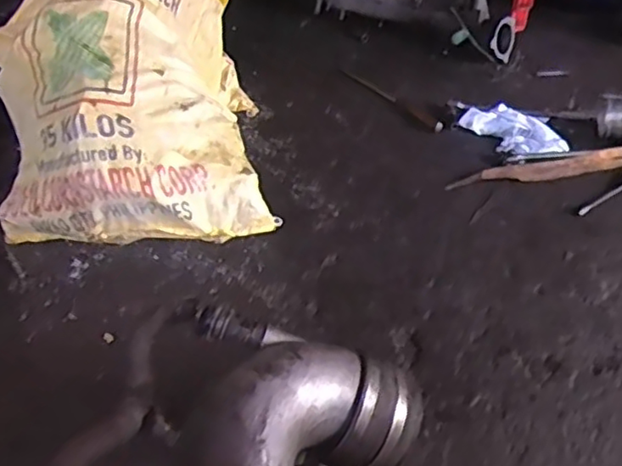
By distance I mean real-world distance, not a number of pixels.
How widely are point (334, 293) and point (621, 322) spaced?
0.459 metres

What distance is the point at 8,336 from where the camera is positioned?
40.68 inches

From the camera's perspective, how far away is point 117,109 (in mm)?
1047

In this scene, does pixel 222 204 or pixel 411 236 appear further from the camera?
pixel 411 236

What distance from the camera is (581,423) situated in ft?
2.972

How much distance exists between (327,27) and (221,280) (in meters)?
1.103

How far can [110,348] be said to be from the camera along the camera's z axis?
1.021 metres

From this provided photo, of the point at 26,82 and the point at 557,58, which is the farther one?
the point at 557,58

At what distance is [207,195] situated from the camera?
1066 mm

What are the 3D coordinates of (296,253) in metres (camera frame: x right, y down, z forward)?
(-0.027, 0.036, 1.164)

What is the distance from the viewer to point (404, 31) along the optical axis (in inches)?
72.29

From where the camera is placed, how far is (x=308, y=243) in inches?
46.66

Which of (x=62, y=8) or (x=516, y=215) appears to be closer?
(x=62, y=8)

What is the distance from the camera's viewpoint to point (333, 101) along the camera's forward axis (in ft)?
5.229

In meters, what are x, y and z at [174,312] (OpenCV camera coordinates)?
(-0.174, 0.101, 0.817)

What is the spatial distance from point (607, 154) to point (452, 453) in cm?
84.4

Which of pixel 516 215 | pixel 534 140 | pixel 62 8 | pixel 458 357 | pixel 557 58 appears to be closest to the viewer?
pixel 458 357

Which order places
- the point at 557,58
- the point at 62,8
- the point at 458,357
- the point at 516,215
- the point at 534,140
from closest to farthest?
1. the point at 458,357
2. the point at 62,8
3. the point at 516,215
4. the point at 534,140
5. the point at 557,58

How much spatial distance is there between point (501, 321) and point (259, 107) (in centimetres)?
81.6

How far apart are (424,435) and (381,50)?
1.200 metres

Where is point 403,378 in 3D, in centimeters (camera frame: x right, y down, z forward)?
(11.0, 17.4, 78.2)

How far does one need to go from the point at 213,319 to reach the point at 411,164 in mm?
718

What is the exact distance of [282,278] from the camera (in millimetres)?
1114
